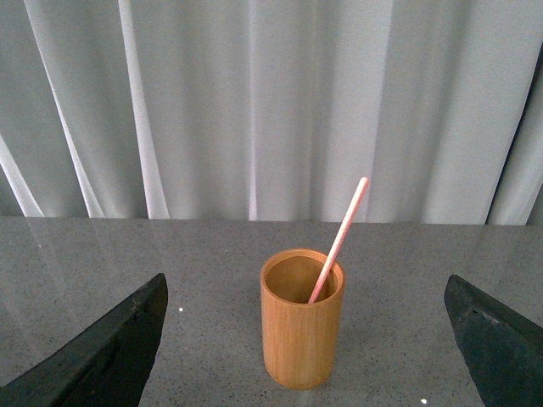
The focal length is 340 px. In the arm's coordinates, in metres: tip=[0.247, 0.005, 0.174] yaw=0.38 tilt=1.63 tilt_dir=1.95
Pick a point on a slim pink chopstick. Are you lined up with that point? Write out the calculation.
Slim pink chopstick: pixel (342, 236)
Spot straight below the gripper: below the image
Offset right in the image ≈ 0.056 m
Offset up in the image ≈ 0.195 m
Image right, in the arm's axes = (cos(yaw), sin(yaw)) = (cos(0.38), sin(0.38)) = (0.929, 0.371)
Image up, in the arm's axes = (-sin(yaw), cos(yaw)) = (-0.371, 0.929)
Move = offset right × image right + offset up × image up = 0.056 × (0.929, 0.371) + 0.195 × (-0.371, 0.929) = (-0.020, 0.202) m
Target = tip + move = (0.247, 0.005) + (-0.020, 0.202) = (0.227, 0.207) m
Distance to move = √((-0.020)² + 0.202²) = 0.203 m
Lined up (within 0.02 m)? 0.203 ≥ 0.02, so no
